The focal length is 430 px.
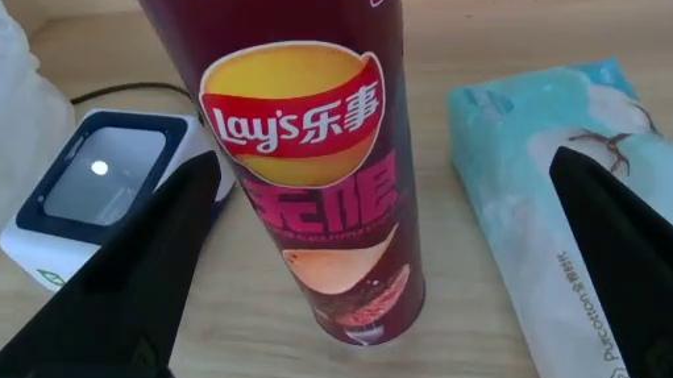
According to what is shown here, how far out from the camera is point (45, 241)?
0.220 meters

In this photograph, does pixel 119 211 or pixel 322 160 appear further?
pixel 119 211

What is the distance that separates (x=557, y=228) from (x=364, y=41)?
0.461ft

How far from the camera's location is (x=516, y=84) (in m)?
0.250

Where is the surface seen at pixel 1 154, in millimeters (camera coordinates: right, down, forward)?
(-246, -25, 328)

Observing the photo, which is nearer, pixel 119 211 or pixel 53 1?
pixel 119 211

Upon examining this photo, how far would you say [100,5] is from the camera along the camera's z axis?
534 millimetres

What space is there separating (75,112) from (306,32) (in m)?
0.392

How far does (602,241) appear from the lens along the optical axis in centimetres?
9.3

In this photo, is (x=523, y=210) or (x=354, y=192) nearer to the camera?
(x=354, y=192)

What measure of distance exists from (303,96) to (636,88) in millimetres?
330

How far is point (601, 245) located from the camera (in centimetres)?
9.3

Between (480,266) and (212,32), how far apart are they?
8.18 inches

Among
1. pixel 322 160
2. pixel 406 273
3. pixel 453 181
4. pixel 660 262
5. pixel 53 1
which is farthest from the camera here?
pixel 53 1

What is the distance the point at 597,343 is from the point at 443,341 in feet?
0.267

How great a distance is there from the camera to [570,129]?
224 mm

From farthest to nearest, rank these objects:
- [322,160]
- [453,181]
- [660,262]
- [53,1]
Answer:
1. [53,1]
2. [453,181]
3. [322,160]
4. [660,262]

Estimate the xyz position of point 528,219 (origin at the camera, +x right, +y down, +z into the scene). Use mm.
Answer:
(92, 14, 202)

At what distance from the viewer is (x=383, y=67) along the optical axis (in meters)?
0.111

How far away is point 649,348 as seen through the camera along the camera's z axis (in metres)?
0.079

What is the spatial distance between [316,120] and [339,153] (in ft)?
0.046

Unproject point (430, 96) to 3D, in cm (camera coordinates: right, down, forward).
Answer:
(7.9, -7.7, 35.6)

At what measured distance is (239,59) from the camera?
0.317 ft
